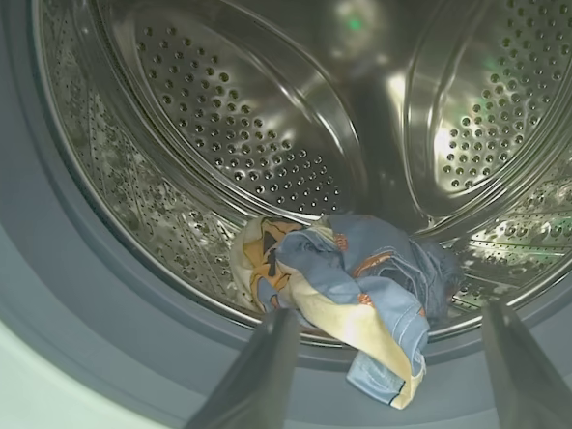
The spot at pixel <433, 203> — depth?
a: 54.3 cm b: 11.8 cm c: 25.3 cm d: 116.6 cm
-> a
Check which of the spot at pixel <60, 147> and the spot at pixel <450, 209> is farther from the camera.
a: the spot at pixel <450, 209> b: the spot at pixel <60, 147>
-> a
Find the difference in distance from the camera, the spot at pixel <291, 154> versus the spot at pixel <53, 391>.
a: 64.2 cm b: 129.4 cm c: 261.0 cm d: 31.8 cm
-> d
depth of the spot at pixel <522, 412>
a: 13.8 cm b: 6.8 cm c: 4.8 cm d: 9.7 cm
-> b
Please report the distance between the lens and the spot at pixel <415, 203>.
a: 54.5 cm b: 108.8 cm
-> a
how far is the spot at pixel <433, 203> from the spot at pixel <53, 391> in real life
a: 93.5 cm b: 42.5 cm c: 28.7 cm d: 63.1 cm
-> b
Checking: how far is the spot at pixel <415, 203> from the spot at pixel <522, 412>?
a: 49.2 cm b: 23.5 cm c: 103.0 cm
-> a
